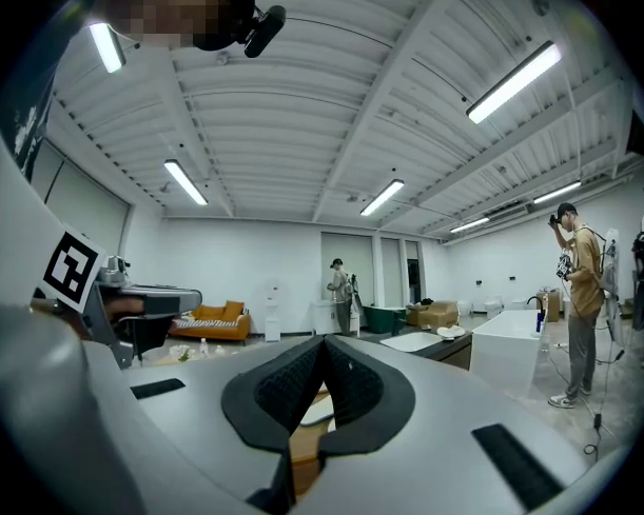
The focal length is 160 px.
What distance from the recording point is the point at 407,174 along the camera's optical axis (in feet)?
7.13

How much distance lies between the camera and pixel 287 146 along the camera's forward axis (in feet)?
5.79

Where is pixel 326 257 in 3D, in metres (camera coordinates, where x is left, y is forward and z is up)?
(-0.105, 3.872, 0.000)

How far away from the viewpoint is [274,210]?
11.422 feet

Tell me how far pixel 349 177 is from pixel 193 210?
3461mm

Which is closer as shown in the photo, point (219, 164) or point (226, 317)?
point (219, 164)

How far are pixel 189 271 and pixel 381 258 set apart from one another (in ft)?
15.33

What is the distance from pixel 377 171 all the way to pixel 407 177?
537 millimetres

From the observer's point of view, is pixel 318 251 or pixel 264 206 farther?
pixel 318 251

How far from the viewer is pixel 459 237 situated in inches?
164.19

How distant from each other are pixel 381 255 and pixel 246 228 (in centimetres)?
346.3

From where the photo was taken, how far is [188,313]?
256.5 cm

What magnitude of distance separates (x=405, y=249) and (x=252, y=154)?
4442mm

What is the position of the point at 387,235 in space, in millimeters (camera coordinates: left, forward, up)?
(-1876, 4367, 641)

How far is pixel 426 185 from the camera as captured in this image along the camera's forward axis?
2400 millimetres

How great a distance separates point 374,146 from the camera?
173.1 cm

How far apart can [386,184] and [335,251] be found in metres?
1.99

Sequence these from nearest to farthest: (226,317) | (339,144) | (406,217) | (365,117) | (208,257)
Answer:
(365,117), (339,144), (226,317), (208,257), (406,217)

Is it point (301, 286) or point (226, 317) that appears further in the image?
point (301, 286)

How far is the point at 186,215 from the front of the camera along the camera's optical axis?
297.8 centimetres

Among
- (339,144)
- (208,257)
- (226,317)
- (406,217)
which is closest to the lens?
(339,144)

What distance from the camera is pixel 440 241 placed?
188.89 inches

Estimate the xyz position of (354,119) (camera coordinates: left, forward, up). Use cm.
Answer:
(-33.6, 135.6, 145.5)
